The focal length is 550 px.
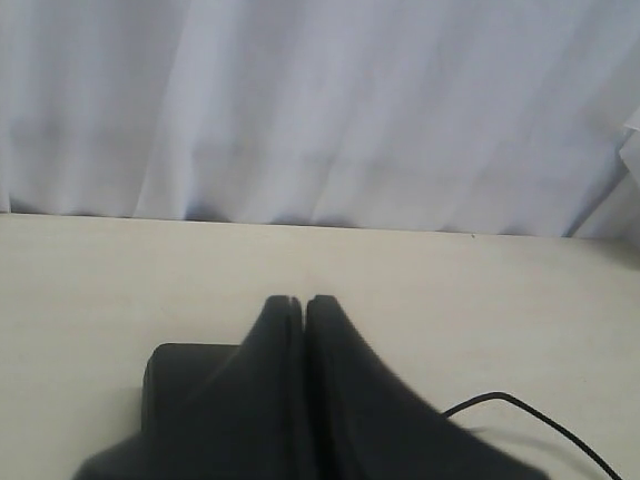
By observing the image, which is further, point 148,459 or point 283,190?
point 283,190

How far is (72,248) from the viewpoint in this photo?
1.962 feet

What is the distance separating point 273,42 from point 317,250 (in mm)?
288

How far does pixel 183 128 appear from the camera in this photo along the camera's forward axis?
61.3 centimetres

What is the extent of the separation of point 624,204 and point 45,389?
100.3cm

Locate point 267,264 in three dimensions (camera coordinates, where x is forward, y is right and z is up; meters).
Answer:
(0.690, -0.066, -0.031)

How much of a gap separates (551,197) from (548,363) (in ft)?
1.115

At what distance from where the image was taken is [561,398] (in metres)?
0.680

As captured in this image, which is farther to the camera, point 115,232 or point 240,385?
point 115,232

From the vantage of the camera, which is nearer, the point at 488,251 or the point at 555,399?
the point at 555,399

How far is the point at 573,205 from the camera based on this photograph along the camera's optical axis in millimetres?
990

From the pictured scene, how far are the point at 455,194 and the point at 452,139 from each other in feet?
0.372

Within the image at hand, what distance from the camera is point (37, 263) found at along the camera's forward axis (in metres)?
0.564

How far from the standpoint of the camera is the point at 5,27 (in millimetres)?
477

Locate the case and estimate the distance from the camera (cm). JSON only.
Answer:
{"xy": [178, 385], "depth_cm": 43.6}

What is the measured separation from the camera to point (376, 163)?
0.759 m

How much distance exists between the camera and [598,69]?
77.6 cm

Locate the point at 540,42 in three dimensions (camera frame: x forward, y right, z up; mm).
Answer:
(708, 284, 254)
